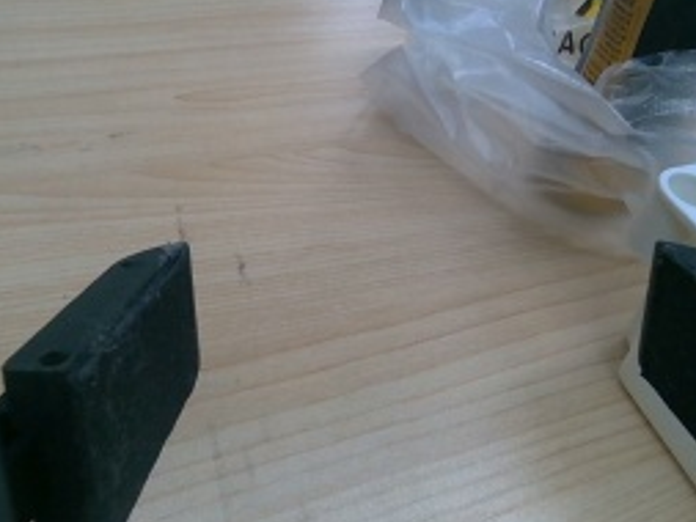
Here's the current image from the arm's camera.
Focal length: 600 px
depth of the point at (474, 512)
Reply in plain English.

The depth of the point at (474, 512) is 18.1 centimetres.

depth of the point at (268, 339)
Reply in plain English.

The depth of the point at (268, 339) is 21.5 centimetres.

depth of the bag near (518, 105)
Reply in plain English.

The depth of the bag near (518, 105) is 20.4 centimetres.

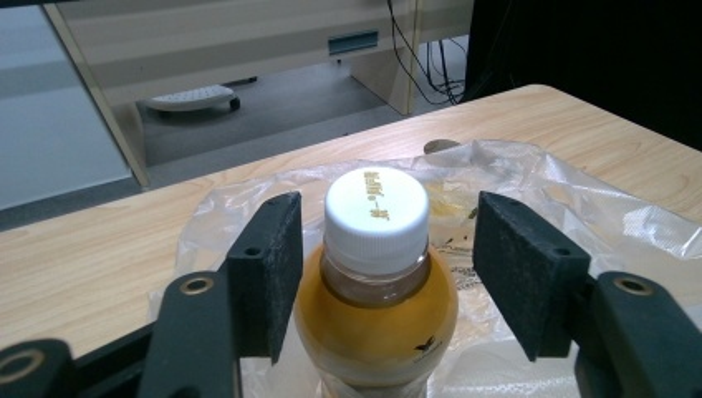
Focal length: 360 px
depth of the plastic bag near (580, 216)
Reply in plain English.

The depth of the plastic bag near (580, 216) is 24.5 centimetres.

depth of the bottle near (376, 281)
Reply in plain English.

The depth of the bottle near (376, 281) is 10.3 centimetres.

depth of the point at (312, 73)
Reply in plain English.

The depth of the point at (312, 73) is 214.4 centimetres.

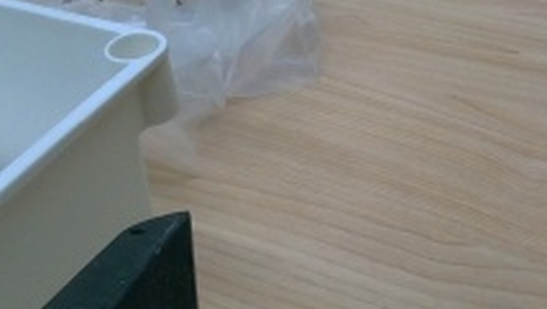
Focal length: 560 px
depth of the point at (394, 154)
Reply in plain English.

The depth of the point at (394, 154) is 25.4 centimetres.

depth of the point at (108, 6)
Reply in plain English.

The depth of the point at (108, 6) is 36.9 centimetres.

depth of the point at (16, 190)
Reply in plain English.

The depth of the point at (16, 190) is 14.0 centimetres.

